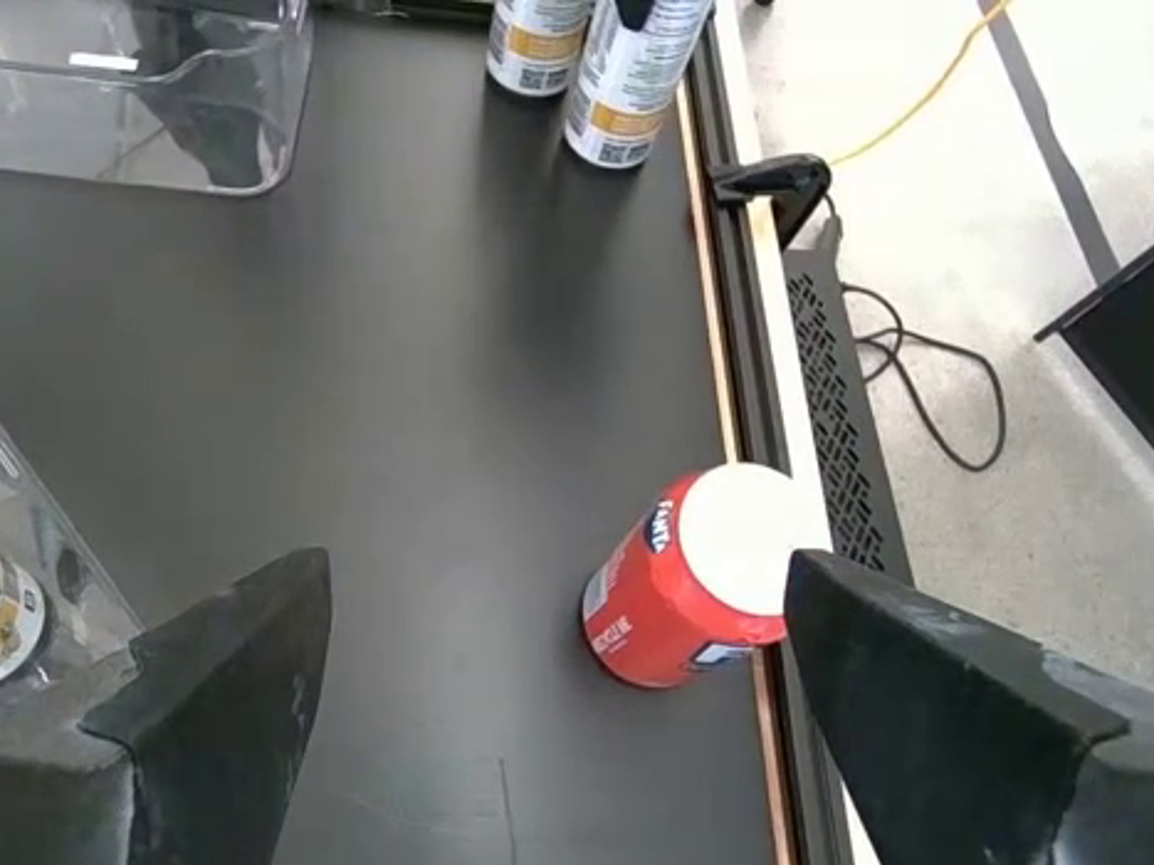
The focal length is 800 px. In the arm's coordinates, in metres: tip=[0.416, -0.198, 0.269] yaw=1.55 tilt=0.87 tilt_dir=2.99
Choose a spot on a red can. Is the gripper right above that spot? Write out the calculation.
Red can: pixel (698, 574)
Going straight down, the gripper lands at: (408, 786)
Offset right in the image ≈ 0.084 m
Offset up in the image ≈ 0.055 m
Image right, in the arm's axes = (cos(yaw), sin(yaw)) = (cos(1.55), sin(1.55)) = (0.021, 1.000)
Image up, in the arm's axes = (-sin(yaw), cos(yaw)) = (-1.000, 0.021)
Move = offset right × image right + offset up × image up = 0.084 × (0.021, 1.000) + 0.055 × (-1.000, 0.021) = (-0.053, 0.085) m
Target = tip + move = (0.416, -0.198) + (-0.053, 0.085) = (0.363, -0.113) m
Distance to move = √((-0.053)² + 0.085²) = 0.100 m
Lined up (within 0.02 m)? 0.100 ≥ 0.02, so no
